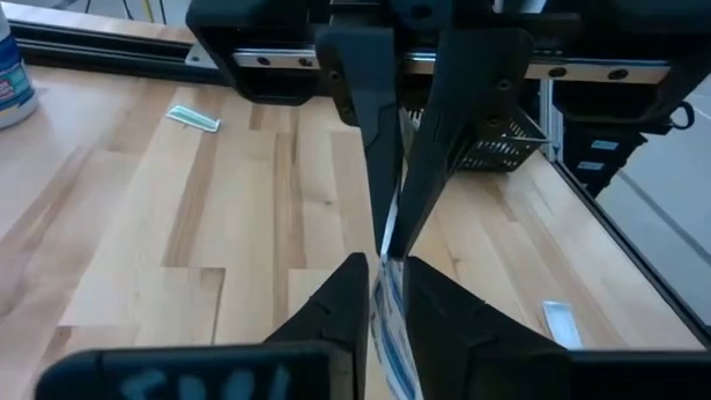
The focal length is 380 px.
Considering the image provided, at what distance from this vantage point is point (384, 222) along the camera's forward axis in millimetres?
125

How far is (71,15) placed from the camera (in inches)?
19.56

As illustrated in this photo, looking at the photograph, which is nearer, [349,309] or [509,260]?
[349,309]

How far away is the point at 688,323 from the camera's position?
0.30 m

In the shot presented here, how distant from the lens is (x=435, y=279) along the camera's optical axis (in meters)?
0.09

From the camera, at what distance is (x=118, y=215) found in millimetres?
279

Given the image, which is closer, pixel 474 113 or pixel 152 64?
pixel 474 113

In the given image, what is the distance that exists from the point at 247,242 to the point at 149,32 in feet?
1.28

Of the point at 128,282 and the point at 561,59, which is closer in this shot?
the point at 561,59

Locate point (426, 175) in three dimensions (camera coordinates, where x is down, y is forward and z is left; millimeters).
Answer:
(-8, 125, -24)

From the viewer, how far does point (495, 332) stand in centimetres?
6.3

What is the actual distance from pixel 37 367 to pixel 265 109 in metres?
0.31

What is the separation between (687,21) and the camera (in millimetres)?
110

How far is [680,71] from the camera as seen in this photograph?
12.8cm

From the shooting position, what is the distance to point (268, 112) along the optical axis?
16.95 inches

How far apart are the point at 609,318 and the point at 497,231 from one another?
10.9 cm

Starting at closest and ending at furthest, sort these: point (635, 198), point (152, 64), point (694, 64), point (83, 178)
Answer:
point (694, 64) → point (83, 178) → point (152, 64) → point (635, 198)

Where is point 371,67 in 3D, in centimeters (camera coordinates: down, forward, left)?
(-4.7, 13.2, -0.6)

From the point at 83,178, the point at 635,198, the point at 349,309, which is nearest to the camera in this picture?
the point at 349,309

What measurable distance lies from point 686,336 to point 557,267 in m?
0.10

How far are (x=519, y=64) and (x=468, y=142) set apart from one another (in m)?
0.04

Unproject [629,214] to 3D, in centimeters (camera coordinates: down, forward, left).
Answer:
(7.3, 187.0, -138.3)

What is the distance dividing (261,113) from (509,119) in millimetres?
330
